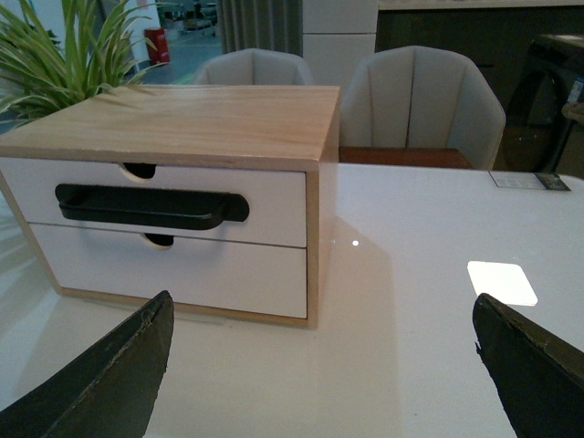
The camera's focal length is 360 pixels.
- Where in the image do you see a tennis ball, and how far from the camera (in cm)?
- This photo doesn't show any tennis ball.
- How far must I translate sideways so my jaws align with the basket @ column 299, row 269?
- I'd need a view that shows the basket, and this one doesn't.
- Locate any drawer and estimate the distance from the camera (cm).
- column 265, row 197, 32.9 centimeters
